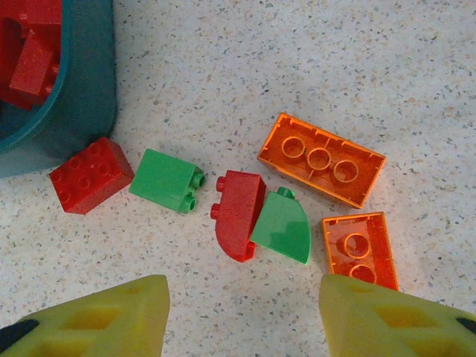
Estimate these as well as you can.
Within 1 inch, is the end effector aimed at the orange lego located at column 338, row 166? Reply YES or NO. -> NO
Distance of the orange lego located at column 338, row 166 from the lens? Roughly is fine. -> 7 inches
